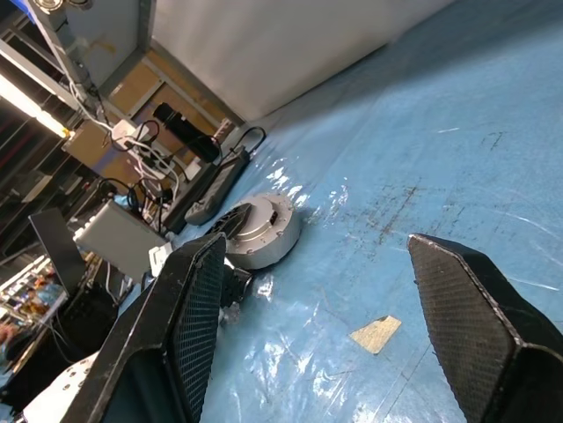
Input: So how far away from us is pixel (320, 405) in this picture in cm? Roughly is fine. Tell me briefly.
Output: That's 21 centimetres.
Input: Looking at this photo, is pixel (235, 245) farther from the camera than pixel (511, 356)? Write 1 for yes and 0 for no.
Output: 1
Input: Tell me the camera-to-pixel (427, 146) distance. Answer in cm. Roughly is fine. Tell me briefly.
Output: Roughly 30 centimetres.
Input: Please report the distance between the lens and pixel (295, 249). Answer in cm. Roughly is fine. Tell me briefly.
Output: 36 centimetres or so.
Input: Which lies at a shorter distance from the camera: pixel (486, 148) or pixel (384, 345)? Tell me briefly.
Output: Pixel (384, 345), by the look of it.
